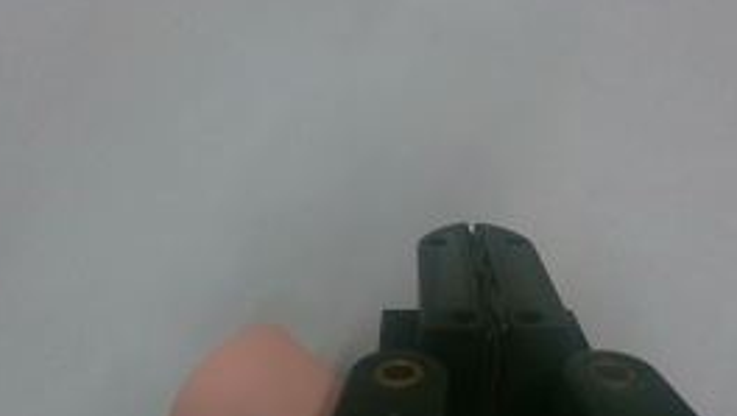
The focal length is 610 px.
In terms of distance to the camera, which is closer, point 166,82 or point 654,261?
point 654,261

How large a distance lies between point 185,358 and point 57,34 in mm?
123

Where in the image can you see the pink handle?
[247,395]

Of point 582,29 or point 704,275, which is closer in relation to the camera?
point 704,275

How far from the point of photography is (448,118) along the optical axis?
166 mm

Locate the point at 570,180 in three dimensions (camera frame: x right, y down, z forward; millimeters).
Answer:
(51, -7, 151)

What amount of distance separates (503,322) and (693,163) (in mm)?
96

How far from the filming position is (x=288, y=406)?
96 mm

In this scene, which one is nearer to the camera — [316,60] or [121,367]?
[121,367]

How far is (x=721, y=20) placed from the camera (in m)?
0.167

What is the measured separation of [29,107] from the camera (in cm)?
19.3

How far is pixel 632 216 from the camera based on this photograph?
0.144m

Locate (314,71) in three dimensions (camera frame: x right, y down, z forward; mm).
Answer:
(-15, -39, 182)

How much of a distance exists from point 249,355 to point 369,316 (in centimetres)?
3.8

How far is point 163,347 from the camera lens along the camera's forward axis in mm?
148

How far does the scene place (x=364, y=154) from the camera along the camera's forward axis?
0.165 metres

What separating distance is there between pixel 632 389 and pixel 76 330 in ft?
0.442

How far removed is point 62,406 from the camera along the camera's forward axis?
14.4cm
